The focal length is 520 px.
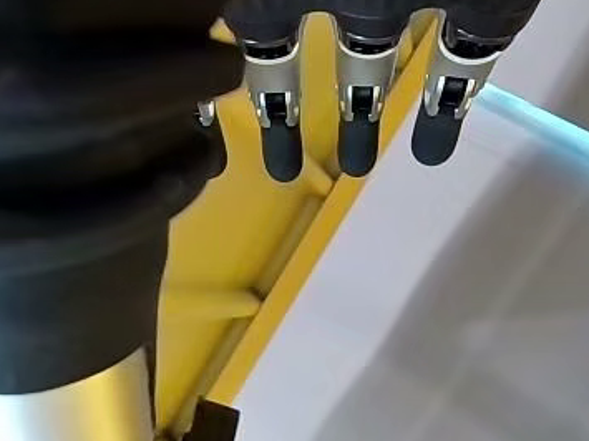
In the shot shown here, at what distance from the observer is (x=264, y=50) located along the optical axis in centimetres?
14.8

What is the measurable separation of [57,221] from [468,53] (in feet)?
0.36

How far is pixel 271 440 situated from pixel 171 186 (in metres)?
0.73

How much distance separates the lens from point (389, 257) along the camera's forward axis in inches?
27.26

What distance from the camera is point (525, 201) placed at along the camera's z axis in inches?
25.17

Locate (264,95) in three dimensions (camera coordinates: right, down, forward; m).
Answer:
(-0.009, -0.038, 0.165)

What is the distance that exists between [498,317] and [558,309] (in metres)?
0.07

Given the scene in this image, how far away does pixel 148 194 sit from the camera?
0.06 m

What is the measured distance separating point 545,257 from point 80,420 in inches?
25.43

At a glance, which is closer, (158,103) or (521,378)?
(158,103)

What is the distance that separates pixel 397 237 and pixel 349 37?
56.7 centimetres

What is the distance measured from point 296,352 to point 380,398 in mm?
133

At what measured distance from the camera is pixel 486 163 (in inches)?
26.08

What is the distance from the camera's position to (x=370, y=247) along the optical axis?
703 millimetres

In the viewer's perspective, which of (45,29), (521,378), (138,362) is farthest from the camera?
(521,378)

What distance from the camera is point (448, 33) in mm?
125

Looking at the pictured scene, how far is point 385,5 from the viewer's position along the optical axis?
92 millimetres

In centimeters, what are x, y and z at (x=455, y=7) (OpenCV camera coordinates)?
(2.8, -3.7, 9.3)

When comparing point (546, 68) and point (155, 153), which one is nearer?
point (155, 153)

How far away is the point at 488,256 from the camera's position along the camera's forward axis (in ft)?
2.12

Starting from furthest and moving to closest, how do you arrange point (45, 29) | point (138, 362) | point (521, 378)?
1. point (521, 378)
2. point (138, 362)
3. point (45, 29)

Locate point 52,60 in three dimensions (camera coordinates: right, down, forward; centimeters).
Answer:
(-2.2, -1.5, 5.2)
